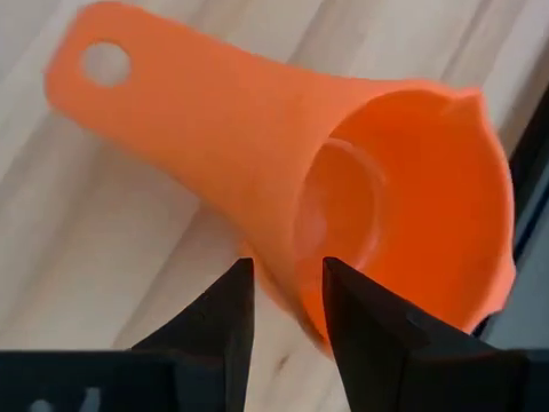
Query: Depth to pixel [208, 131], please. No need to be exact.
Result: Approx. 8cm
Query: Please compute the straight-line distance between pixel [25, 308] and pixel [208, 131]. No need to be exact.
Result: Approx. 9cm
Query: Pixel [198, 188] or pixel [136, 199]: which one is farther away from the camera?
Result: Pixel [136, 199]
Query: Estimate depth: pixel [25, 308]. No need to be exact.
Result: Approx. 11cm
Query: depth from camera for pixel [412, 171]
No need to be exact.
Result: Approx. 14cm
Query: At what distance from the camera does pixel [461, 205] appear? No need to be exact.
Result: Approx. 13cm
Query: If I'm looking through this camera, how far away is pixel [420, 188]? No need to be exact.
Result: Approx. 14cm
